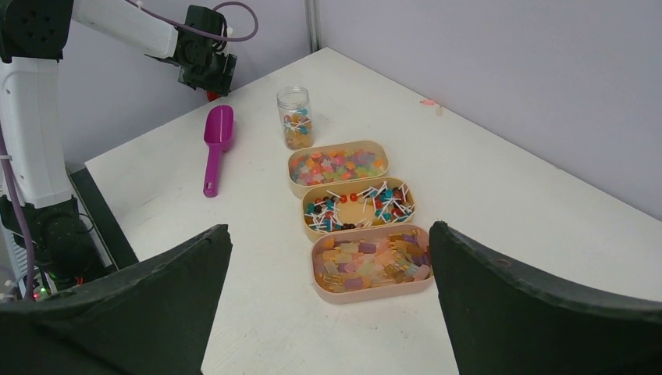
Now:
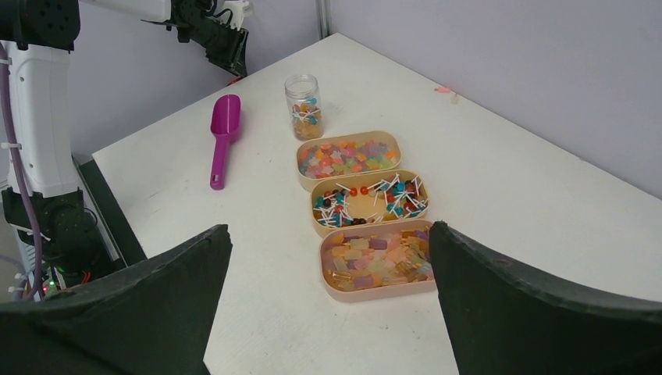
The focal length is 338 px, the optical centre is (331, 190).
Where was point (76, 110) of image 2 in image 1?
[70, 119]
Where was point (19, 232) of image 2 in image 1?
[14, 236]
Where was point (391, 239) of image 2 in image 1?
[380, 243]
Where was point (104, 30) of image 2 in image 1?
[100, 42]
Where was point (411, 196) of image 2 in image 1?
[398, 202]
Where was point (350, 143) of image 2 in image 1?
[340, 152]
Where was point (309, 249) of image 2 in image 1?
[301, 253]
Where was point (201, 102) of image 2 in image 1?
[194, 113]
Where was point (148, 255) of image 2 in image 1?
[144, 258]
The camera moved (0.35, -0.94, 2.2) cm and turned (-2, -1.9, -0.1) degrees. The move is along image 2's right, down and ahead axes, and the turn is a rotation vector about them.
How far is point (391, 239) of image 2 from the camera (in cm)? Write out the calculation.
Same point in image 1: (380, 243)
Lens distortion: small
Corrected for the turn = (380, 243) rotated by (2, 1.9, 0.1) degrees = (391, 231)
Disparity in y = 231 - 239 = -8 px, too small to triangulate
Estimated depth ≈ 52.5 cm
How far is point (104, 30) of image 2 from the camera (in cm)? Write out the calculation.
Same point in image 1: (100, 42)
Lens distortion: small
Corrected for the turn = (100, 42) rotated by (2, 1.9, 0.1) degrees = (113, 31)
Disparity in x = 113 - 104 = 9 px, too small to triangulate
Estimated depth ≈ 65.6 cm
